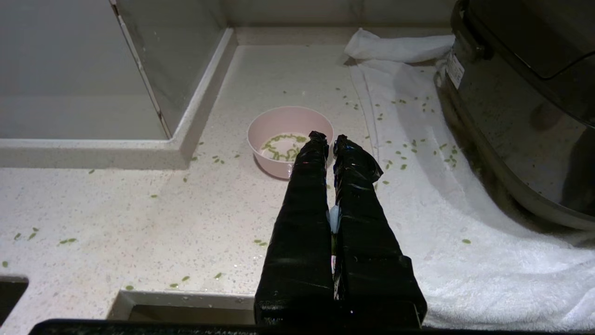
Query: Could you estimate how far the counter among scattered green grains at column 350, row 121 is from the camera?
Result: 0.504 meters.
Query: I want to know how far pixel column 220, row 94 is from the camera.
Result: 0.554 meters.
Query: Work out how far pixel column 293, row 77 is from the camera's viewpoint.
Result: 0.596 meters.
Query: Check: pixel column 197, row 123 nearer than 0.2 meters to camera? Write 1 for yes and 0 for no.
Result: 0
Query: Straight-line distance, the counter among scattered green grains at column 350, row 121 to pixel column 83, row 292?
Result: 0.421 meters.
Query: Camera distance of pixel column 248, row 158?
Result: 0.444 meters.
